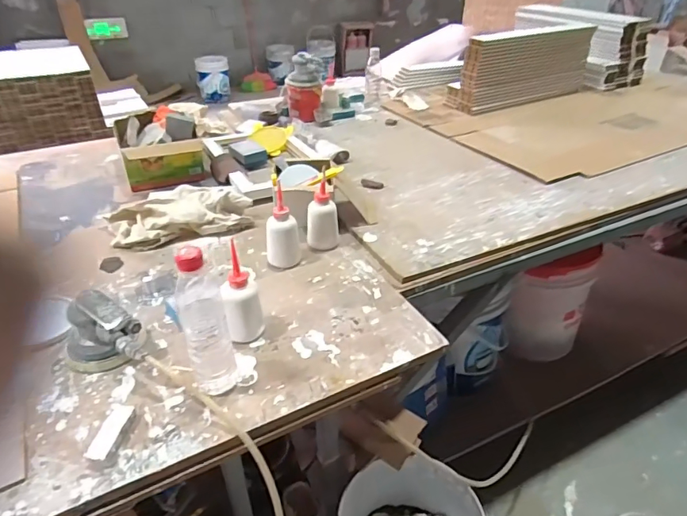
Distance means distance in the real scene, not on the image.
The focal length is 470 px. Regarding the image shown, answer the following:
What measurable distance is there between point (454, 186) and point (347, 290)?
508 millimetres

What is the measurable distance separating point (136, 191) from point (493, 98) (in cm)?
118.8

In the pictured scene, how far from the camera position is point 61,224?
3.385 ft

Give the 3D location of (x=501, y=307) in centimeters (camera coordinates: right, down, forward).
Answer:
(43.0, 13.5, 128.9)

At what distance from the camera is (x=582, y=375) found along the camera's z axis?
1590mm

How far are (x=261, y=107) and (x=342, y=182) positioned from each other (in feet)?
2.782

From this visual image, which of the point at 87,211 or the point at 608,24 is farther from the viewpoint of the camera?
the point at 608,24

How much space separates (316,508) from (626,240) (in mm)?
1737

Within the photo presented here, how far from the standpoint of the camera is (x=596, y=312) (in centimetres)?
170.2

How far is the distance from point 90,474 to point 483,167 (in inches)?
43.71

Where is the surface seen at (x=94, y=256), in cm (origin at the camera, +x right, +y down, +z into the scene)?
(-49.2, -0.2, 93.5)

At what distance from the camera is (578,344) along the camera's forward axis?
1653mm

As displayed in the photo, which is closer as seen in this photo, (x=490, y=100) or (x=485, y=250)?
(x=485, y=250)

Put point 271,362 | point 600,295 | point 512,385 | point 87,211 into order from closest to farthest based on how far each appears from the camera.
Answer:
1. point 271,362
2. point 87,211
3. point 512,385
4. point 600,295

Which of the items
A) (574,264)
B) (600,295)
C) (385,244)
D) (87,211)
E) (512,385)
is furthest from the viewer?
(600,295)

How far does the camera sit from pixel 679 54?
7.051 ft

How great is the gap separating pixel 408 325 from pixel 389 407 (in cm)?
31.7

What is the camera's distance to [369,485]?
115.9cm

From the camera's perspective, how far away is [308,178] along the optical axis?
3.293ft

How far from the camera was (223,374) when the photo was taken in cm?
68.2

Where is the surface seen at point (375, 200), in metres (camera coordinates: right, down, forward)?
(0.076, -0.137, 1.128)

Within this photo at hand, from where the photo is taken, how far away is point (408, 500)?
115.3cm

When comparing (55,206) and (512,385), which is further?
(512,385)
